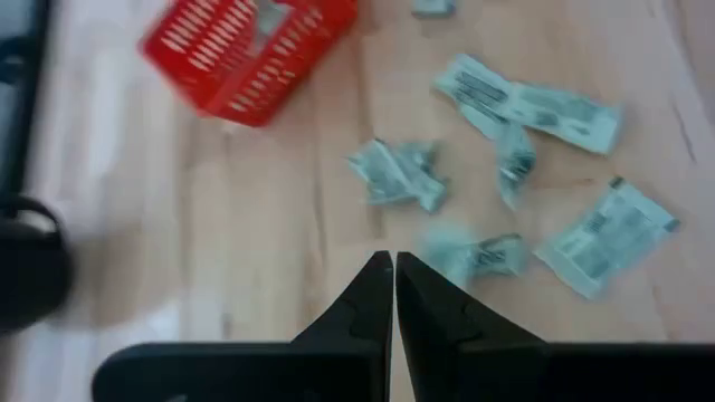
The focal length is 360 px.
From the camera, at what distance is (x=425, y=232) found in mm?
220

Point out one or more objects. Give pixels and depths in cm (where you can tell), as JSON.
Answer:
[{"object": "red bin", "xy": [248, 55]}, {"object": "wooden tabletop", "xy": [223, 212], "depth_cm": 28.2}, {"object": "crumpled packet", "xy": [475, 256], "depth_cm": 20.2}]

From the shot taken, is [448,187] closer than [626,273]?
No

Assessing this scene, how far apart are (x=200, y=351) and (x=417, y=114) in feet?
0.737

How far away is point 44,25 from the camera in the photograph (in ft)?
1.463

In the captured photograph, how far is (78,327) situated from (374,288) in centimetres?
35.4

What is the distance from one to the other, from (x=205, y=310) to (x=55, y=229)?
0.556 ft

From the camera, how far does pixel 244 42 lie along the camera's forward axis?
1.026 ft

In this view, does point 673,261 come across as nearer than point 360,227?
Yes

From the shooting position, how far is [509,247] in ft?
0.649

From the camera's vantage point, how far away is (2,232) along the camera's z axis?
29.1 cm

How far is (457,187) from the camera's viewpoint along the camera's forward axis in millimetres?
219

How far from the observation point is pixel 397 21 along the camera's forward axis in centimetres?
26.2

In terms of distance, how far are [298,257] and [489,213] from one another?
0.128 m

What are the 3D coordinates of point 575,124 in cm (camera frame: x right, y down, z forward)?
(11.9, -4.4, 19.9)

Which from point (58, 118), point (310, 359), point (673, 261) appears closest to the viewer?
point (310, 359)

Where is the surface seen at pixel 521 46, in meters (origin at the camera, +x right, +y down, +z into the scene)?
(0.100, -0.099, 0.224)

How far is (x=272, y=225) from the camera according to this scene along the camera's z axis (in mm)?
263
